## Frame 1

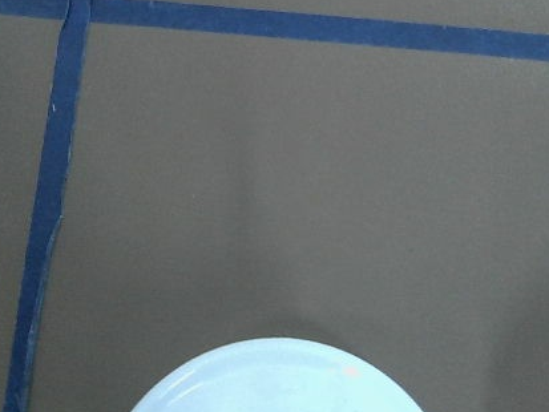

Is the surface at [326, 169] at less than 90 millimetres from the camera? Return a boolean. false
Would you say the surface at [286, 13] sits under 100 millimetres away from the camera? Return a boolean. false
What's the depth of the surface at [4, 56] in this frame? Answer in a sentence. The surface at [4, 56] lies at roughly 223 millimetres from the camera.
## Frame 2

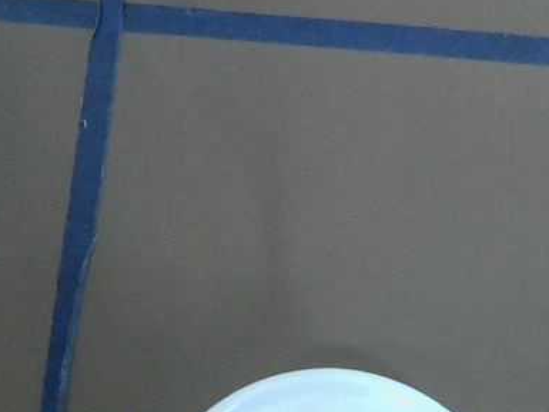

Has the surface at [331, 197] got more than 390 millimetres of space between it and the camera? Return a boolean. false
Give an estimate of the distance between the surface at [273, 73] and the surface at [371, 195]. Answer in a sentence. The real-world distance between the surface at [273, 73] and the surface at [371, 195] is approximately 49 millimetres.
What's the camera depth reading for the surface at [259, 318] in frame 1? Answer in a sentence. Measured from the camera, the surface at [259, 318] in frame 1 is 209 millimetres away.
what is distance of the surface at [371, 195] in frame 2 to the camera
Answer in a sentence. In camera coordinates, the surface at [371, 195] in frame 2 has a depth of 208 millimetres.
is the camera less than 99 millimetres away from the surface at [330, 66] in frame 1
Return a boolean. false
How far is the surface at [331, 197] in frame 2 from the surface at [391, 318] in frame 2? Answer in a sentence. The surface at [331, 197] in frame 2 and the surface at [391, 318] in frame 2 are 40 millimetres apart.
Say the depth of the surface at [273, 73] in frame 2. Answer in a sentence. The surface at [273, 73] in frame 2 sits 217 millimetres from the camera.
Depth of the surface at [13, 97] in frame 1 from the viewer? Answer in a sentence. The estimated depth of the surface at [13, 97] in frame 1 from the camera is 221 millimetres.
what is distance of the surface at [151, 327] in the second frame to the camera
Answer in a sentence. The surface at [151, 327] in the second frame lies at roughly 209 millimetres from the camera.
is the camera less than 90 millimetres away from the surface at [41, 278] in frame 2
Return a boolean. false
